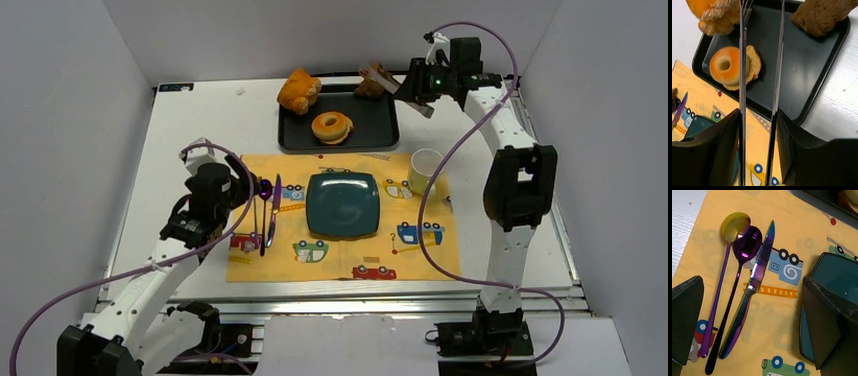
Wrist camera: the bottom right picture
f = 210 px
end effector approach distance the yellow placemat at <783, 311> (centimetres): 5.9
